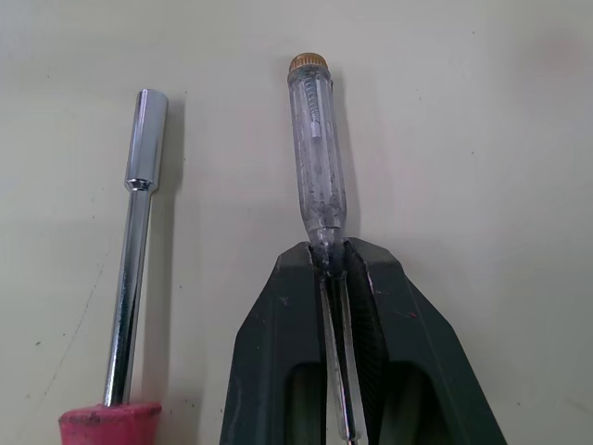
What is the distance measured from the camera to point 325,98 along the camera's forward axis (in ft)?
0.361

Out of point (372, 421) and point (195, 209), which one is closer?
point (372, 421)

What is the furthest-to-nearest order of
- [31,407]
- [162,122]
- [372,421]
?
[162,122] → [31,407] → [372,421]

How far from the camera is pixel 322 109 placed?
0.356 ft

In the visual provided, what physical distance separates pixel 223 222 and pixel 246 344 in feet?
0.163

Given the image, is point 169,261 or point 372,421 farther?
point 169,261

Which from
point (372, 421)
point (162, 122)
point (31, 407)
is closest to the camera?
point (372, 421)

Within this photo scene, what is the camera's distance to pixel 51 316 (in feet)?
0.319

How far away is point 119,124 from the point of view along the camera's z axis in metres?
0.115

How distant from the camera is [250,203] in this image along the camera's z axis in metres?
0.107

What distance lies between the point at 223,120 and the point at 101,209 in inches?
1.80

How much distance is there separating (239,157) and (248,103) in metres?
0.020

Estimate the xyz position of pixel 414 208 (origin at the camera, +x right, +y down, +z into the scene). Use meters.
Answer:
(0.035, -0.004, 0.107)

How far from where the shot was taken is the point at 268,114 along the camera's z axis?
0.381 feet

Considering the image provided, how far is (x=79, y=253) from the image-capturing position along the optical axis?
0.336 feet

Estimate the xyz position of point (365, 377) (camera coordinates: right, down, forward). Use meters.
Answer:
(0.013, 0.030, 0.070)

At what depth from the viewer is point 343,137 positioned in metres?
0.113

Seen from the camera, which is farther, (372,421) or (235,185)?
(235,185)

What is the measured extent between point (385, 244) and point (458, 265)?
2.1cm

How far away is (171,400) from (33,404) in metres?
0.034

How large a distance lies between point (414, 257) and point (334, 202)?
2.8 centimetres

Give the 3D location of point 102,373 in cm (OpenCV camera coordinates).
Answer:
(-5.2, 4.0, 9.5)

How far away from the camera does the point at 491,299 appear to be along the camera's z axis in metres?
0.099
